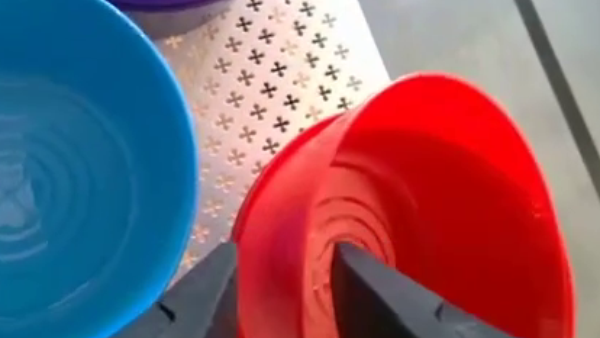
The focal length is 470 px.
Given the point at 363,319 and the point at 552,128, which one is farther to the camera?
the point at 552,128

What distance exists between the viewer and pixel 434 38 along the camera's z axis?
127.5 centimetres

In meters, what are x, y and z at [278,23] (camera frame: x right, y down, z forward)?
(-0.010, -0.067, 0.220)

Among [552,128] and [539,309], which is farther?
[552,128]

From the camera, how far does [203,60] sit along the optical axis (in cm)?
20.1

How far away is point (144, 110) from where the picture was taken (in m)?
0.14

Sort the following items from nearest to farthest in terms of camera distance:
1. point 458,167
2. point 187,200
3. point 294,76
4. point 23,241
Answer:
point 187,200 → point 23,241 → point 458,167 → point 294,76

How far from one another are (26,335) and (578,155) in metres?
1.51

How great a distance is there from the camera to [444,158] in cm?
17.0

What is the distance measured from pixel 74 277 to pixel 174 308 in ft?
0.34

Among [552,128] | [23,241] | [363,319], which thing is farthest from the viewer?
[552,128]

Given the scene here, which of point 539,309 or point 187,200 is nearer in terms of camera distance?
point 187,200

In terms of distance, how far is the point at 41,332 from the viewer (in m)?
0.14

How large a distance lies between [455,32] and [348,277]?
1.33m

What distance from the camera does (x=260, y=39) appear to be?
21.4 cm

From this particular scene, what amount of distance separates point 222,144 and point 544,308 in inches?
5.13

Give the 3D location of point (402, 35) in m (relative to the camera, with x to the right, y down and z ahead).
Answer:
(0.255, -0.339, 1.243)

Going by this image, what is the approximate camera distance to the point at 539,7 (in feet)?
4.83

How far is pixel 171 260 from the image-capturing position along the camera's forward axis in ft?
0.39

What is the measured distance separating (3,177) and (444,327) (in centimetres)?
14.8

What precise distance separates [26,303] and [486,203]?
0.16m

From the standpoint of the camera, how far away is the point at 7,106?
0.15 m

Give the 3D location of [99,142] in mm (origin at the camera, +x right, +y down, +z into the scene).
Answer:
(-68, -9, 153)
